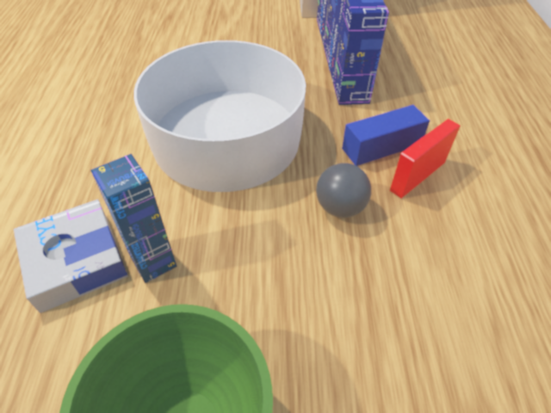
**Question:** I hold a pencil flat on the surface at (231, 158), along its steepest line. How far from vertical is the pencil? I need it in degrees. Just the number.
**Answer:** 1

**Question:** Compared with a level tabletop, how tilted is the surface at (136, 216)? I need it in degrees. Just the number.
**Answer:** 90

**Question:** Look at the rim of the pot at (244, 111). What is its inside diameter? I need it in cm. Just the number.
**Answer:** 14

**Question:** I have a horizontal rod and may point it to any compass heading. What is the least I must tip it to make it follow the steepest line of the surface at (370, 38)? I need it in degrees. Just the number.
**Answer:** 90

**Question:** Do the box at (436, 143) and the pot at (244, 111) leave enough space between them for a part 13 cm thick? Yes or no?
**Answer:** No

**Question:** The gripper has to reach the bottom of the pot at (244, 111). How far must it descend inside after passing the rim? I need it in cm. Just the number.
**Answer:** 5

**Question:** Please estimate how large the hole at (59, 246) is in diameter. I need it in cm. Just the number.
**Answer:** 2

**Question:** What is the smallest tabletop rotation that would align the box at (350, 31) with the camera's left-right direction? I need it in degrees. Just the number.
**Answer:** 86

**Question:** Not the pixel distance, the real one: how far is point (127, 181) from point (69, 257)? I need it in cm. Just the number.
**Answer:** 9

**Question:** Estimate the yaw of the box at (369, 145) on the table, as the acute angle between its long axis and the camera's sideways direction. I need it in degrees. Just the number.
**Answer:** 24

